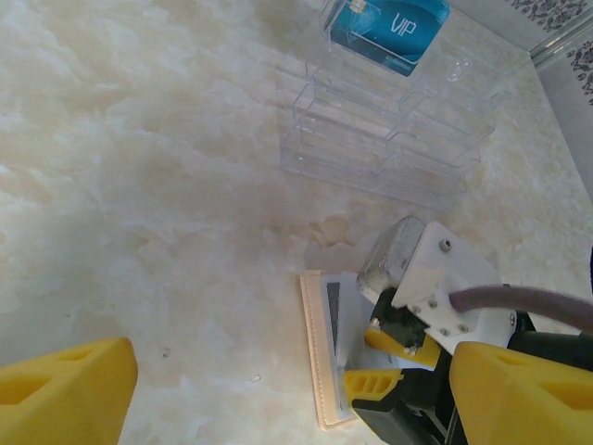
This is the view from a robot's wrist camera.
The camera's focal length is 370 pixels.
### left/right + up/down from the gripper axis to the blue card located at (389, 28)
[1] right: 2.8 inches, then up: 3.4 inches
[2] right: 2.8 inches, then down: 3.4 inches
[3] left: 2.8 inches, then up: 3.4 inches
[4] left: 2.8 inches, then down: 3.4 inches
1

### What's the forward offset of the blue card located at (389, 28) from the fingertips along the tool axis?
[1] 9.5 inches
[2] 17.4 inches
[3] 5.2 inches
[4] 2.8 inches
1

